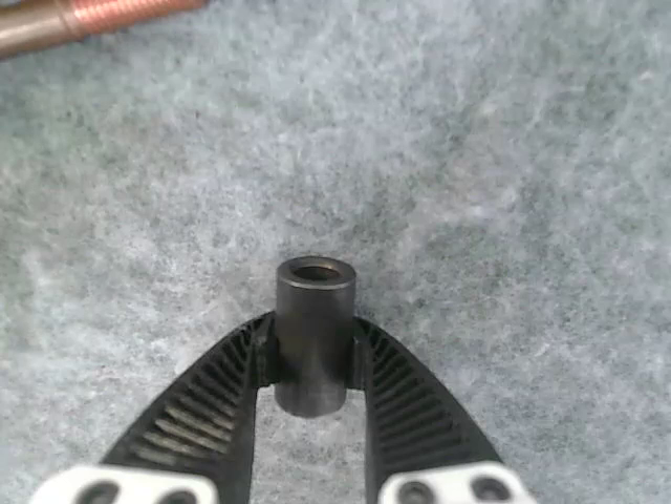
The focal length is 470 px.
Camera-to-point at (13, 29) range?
Depth: 0.099 m.
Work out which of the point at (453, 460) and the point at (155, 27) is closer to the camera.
That's the point at (453, 460).
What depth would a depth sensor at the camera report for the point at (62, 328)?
Around 0.130 m.
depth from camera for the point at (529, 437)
Somewhere near 0.144 m.
